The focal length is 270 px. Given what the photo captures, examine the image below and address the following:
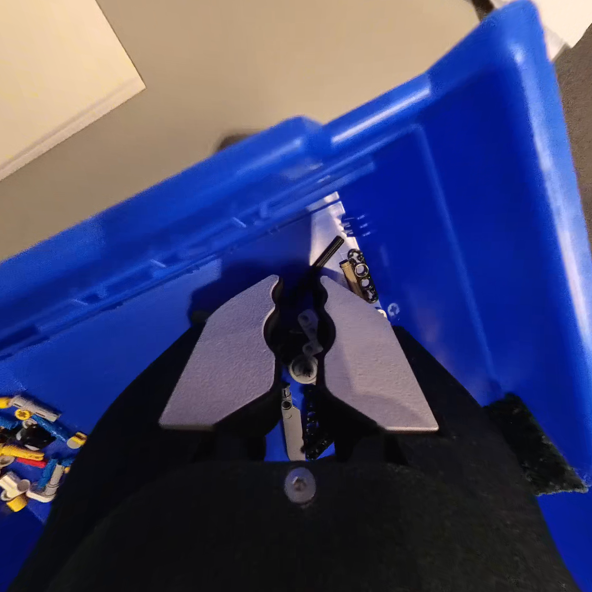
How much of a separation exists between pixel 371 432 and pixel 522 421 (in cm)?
4.5

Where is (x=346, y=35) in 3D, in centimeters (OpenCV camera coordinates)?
(2.3, -11.7, 12.1)

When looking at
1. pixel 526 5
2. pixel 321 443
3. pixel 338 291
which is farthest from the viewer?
pixel 321 443

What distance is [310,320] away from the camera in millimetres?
146

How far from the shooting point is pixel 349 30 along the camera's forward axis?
12.1 cm

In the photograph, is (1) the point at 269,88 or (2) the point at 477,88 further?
(1) the point at 269,88

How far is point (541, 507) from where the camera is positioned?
8.6 centimetres

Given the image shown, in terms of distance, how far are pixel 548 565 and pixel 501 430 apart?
0.122 feet

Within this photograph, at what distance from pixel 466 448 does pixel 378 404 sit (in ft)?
0.066

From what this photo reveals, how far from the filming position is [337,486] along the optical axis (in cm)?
4.9

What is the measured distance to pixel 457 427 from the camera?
0.208 feet

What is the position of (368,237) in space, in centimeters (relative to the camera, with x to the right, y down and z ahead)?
(3.3, -2.7, 12.2)

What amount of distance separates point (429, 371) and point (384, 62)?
0.138 metres

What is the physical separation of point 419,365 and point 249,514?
2.31 inches

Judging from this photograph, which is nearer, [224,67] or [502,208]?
[502,208]

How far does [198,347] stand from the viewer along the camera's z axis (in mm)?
85

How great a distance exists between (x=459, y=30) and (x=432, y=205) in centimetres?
11.6

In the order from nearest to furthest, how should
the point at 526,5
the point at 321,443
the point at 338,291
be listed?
the point at 526,5 → the point at 338,291 → the point at 321,443

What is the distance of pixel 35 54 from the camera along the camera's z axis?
11.7 cm

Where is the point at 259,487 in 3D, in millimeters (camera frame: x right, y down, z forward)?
(-7, 35, 49)

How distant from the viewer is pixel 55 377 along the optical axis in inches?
6.20

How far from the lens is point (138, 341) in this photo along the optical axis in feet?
0.503
